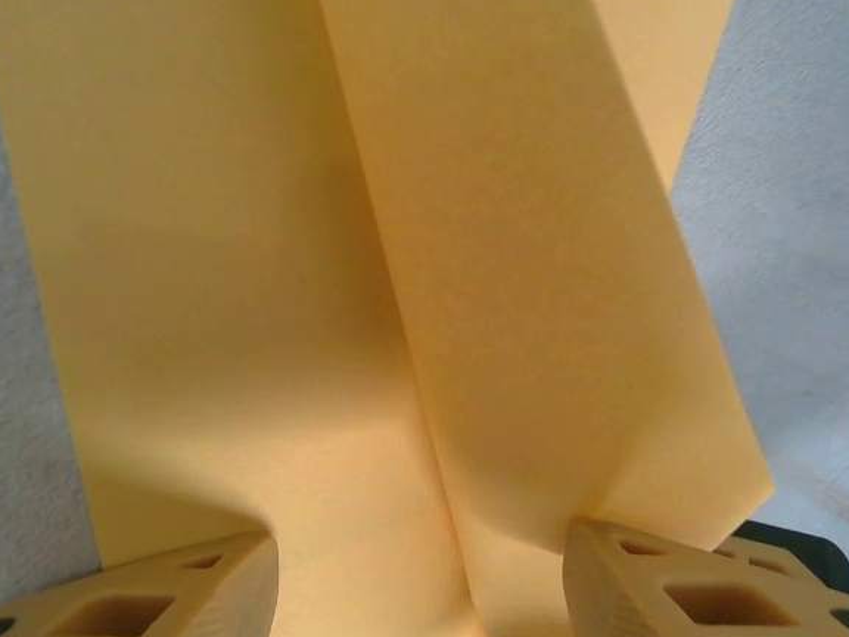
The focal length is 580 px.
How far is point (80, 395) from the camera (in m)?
0.065
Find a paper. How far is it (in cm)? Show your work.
Position in the image: (246, 390)
Edges: (60, 377), (677, 236)
Span in the image = √((677 − 60)² + (377 − 236)²) = 633 px
True span ≈ 7.7 cm
Distance = focal length × true span ÷ span in the image = 580 × 7.7 ÷ 633 = 7.1 cm
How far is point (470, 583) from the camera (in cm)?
11.7
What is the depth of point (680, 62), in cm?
9.1
